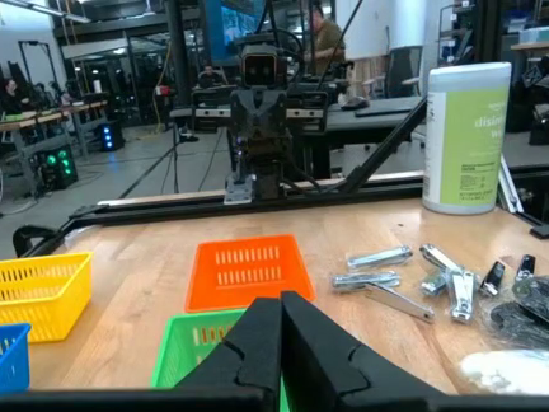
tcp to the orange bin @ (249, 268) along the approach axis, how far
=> ~349 millimetres
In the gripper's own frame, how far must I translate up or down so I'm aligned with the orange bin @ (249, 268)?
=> down: 151 millimetres
